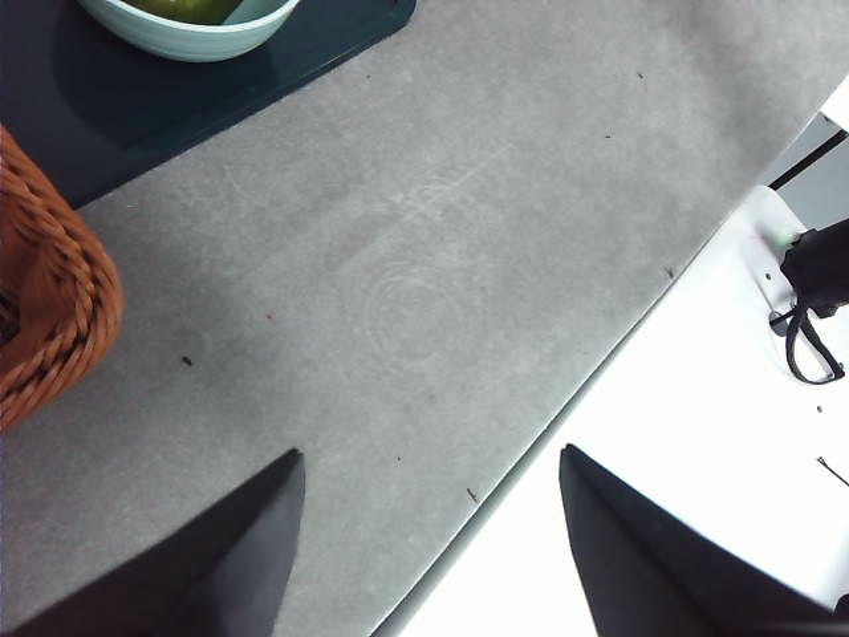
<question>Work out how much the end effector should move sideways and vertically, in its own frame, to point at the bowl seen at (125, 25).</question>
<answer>14.1 cm to the left, 10.0 cm up</answer>
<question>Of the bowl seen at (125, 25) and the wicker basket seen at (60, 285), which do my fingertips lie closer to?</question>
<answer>wicker basket</answer>
